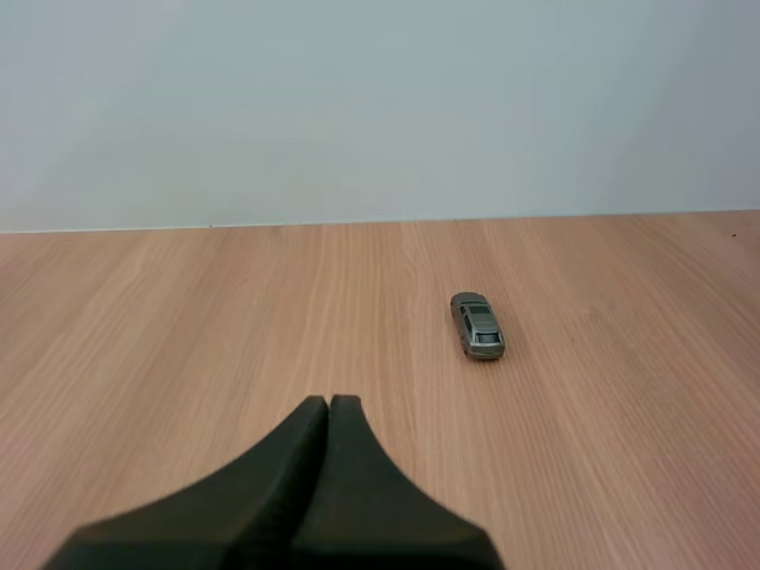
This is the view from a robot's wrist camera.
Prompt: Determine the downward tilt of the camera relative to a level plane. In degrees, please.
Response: 35

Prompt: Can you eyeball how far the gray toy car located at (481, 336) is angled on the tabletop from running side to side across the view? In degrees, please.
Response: 83

